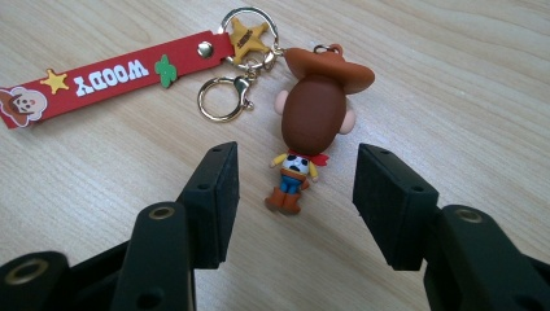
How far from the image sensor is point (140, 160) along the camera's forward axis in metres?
0.13

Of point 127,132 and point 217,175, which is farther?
point 127,132

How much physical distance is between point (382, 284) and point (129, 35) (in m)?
0.18

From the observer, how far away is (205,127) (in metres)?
0.14

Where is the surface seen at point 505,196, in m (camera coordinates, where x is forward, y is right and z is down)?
(0.136, 0.112, 0.020)

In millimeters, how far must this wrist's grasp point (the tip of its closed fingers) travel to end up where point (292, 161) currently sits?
12

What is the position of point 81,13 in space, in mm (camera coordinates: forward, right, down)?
(151, -104, -77)

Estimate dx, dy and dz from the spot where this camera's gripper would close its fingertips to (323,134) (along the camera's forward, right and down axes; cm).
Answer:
(0.6, 1.2, -1.5)

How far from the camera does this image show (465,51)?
15.4 centimetres

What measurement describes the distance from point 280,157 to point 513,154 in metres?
0.12

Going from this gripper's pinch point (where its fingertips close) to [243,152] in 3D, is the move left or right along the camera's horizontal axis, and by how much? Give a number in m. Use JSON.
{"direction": "left", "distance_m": 0.024}

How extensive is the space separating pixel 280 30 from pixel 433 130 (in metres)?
0.10

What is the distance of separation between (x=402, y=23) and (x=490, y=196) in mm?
101

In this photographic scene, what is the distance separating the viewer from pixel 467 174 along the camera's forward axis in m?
0.14

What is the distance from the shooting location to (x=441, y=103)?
146mm

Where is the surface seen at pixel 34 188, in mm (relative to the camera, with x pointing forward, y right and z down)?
(129, -111, 15)

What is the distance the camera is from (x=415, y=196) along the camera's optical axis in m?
0.07

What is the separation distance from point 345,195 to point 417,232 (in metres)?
0.06

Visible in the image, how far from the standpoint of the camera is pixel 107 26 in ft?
0.49

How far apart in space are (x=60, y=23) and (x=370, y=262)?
0.651 ft

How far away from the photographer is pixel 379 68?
0.490 feet

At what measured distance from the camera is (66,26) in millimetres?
149

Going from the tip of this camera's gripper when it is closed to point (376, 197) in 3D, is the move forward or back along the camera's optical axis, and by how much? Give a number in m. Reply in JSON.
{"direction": "back", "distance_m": 0.027}

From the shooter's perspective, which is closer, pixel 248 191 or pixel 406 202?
pixel 406 202
